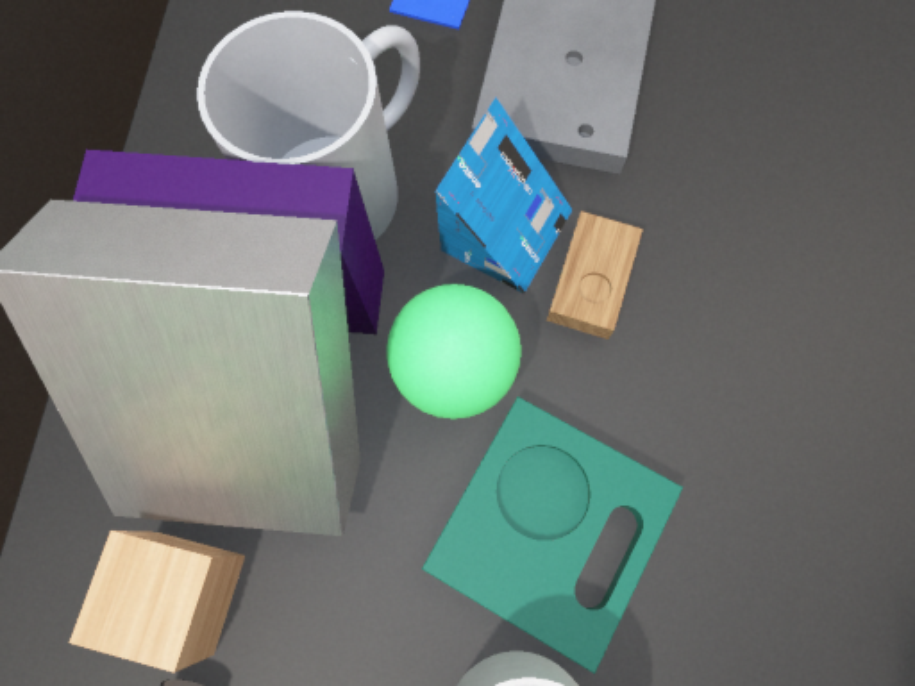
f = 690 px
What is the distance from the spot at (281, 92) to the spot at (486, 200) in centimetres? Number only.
12.4
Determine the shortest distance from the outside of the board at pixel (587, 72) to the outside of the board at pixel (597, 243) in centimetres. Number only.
3.7
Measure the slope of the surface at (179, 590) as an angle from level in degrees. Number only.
0
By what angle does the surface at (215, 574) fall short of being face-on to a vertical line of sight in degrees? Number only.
89
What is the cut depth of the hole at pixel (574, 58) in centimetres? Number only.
0.6
